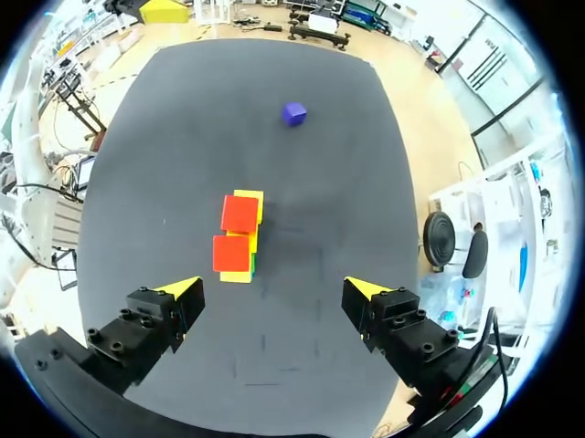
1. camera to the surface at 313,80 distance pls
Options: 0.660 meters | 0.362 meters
0.362 meters
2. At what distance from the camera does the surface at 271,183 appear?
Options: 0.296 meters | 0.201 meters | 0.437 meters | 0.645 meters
0.296 meters
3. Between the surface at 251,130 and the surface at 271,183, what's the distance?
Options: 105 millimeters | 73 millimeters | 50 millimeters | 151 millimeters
105 millimeters
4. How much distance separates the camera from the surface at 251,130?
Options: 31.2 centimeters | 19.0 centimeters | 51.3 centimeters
31.2 centimeters
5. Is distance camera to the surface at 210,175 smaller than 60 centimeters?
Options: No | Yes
Yes
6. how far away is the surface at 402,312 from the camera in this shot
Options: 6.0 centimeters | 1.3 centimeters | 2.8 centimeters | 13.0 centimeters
6.0 centimeters
